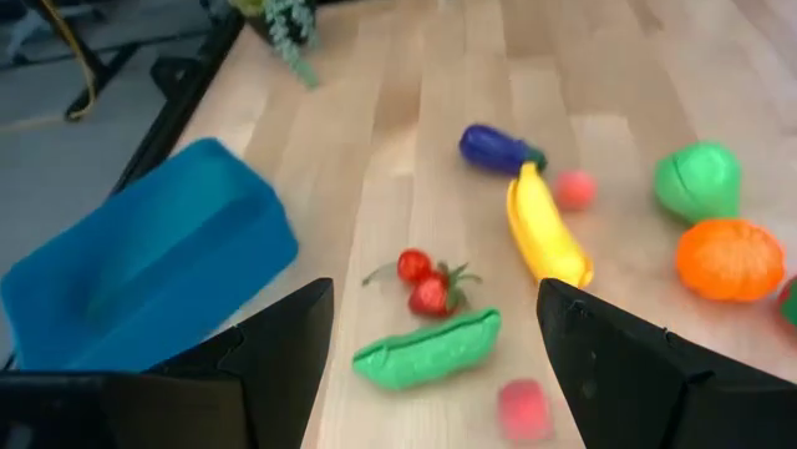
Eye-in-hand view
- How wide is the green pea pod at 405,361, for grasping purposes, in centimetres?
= 3.0
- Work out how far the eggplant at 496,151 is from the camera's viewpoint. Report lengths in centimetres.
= 32.4
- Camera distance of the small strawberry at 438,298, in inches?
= 10.1
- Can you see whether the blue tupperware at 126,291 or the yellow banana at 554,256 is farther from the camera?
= blue tupperware
